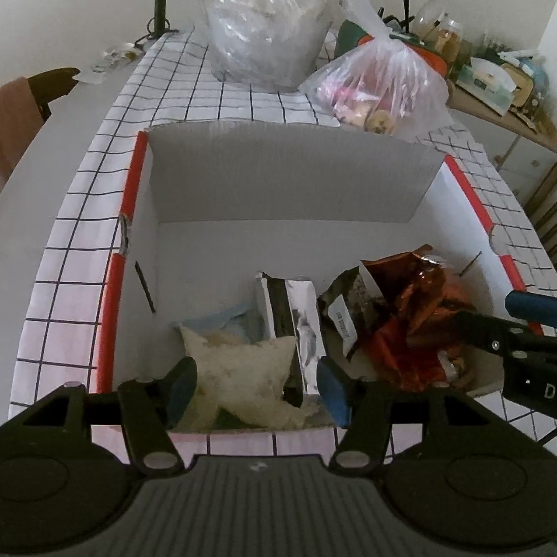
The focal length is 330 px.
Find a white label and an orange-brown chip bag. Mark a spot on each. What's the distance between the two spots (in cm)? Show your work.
White label: pixel (342, 309), depth: about 23.5 cm
Orange-brown chip bag: pixel (418, 318), depth: about 20.6 cm
Gap in the image plane: about 4.9 cm
Depth gap = 23.5 - 20.6 = 2.9 cm
Distance = sqrt(gap in the image plane^2 + depth gap^2) = sqrt(4.9^2 + 2.9^2) = 5.7 cm
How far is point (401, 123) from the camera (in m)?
0.419
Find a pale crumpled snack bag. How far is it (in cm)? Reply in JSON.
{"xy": [243, 375], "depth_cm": 19.1}
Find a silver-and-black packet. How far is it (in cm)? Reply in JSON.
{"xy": [296, 318], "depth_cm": 24.4}
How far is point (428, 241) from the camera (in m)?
0.309
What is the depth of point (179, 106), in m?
0.433
